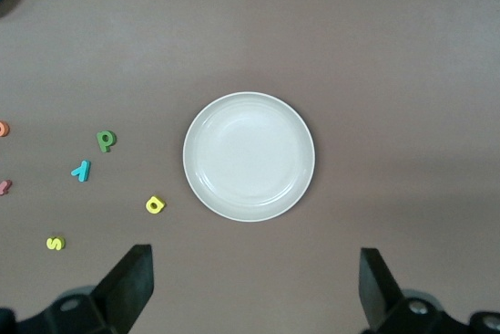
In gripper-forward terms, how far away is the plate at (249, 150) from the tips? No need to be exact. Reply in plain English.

Along the tool axis, the plate at (249, 150) sits beyond the tool tip by 38 centimetres.

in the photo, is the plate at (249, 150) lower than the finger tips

No.

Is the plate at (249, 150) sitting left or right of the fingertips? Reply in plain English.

Compared with the jaws, the plate at (249, 150) is off to the left.

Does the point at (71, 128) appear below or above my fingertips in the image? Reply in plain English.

In the image, the point at (71, 128) is above the fingertips.

